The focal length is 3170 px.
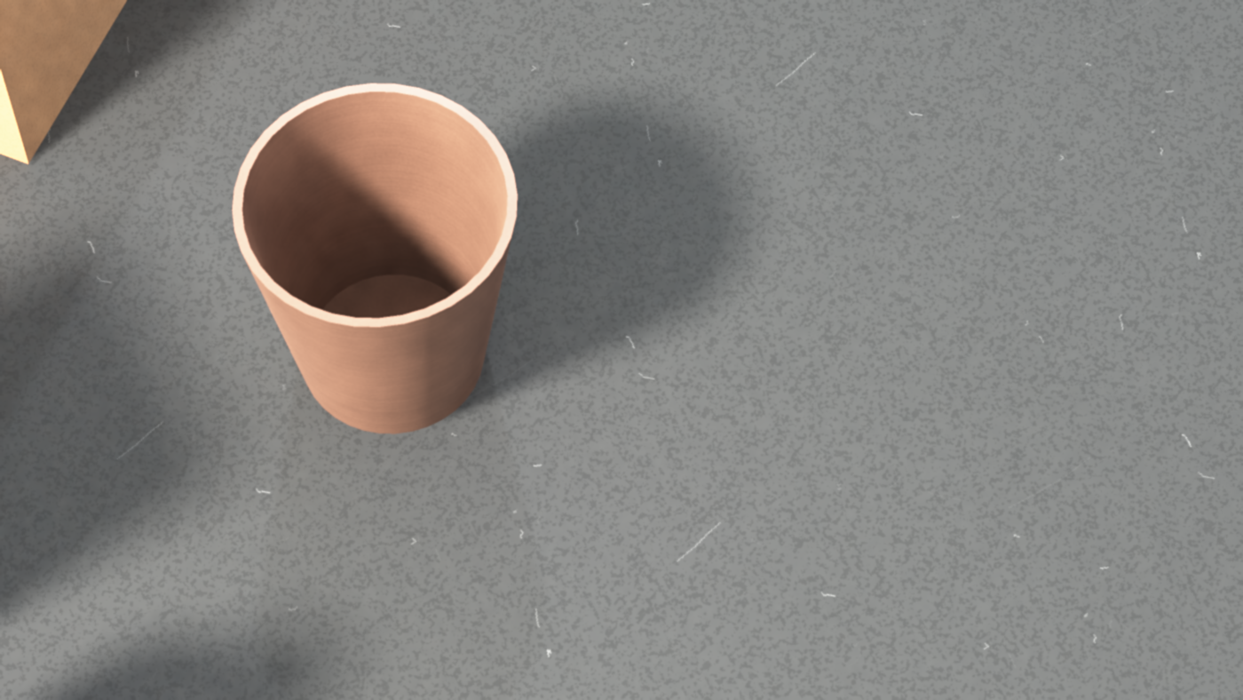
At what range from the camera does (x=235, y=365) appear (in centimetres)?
108.0

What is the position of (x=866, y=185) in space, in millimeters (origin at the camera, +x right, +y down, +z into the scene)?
(86, -58, 1116)

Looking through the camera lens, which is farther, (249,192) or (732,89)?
(732,89)

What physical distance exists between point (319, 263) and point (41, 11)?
0.130 meters

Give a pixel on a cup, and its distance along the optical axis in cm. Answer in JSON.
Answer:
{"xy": [380, 247], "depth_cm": 108.1}

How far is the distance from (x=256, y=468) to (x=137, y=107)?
0.499ft

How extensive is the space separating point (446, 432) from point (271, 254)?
0.291 feet

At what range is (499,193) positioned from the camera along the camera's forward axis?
3.321 ft

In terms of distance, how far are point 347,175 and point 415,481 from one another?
0.105 meters

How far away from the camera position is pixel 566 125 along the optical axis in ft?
3.700

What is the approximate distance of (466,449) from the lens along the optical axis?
1.065 m

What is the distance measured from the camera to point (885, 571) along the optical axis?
1045 millimetres

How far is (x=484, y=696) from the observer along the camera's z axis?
3.355 feet

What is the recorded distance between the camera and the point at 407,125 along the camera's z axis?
1029mm

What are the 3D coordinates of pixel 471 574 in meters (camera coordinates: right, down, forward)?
(-0.049, 0.074, 1.043)

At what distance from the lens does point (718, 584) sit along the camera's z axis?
1.042 meters

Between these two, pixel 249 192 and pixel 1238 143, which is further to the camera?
pixel 1238 143
